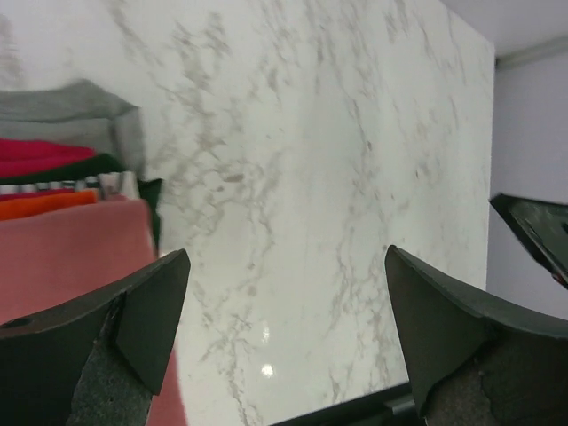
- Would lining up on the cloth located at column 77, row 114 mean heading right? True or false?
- false
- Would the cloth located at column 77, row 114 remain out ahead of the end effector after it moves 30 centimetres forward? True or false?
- false
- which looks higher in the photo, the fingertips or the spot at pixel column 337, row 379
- the fingertips
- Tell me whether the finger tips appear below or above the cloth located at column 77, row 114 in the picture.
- below
